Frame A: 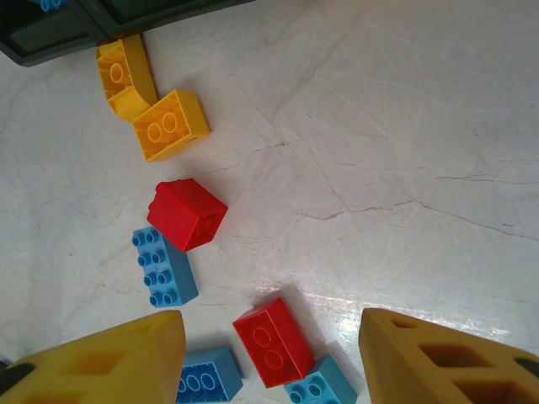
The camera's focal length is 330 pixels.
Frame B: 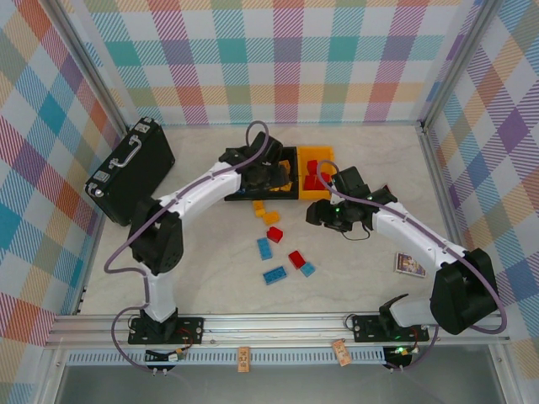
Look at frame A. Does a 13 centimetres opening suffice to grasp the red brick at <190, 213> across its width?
Yep
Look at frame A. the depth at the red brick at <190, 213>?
21 centimetres
